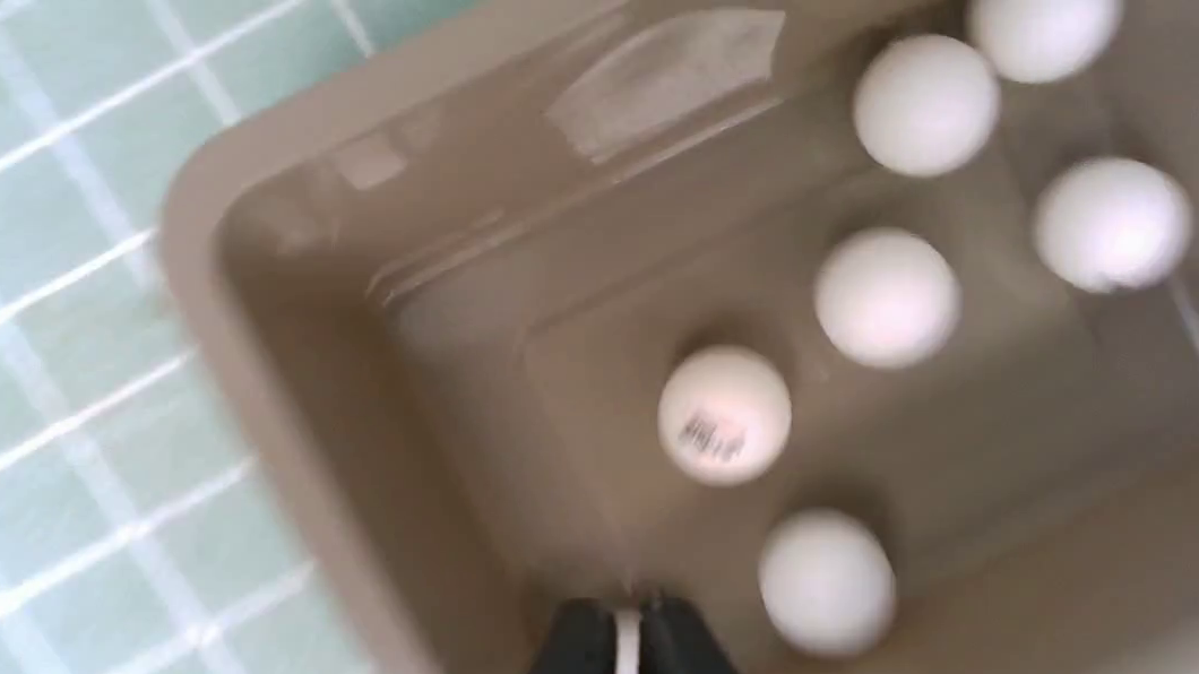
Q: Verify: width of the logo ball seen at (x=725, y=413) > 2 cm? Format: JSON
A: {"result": true}
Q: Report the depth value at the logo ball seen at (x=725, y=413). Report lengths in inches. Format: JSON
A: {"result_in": 11.6}
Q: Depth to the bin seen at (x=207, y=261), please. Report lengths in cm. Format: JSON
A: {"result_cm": 22.9}
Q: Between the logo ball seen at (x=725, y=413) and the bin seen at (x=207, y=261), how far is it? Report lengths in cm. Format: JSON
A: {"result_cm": 14.4}
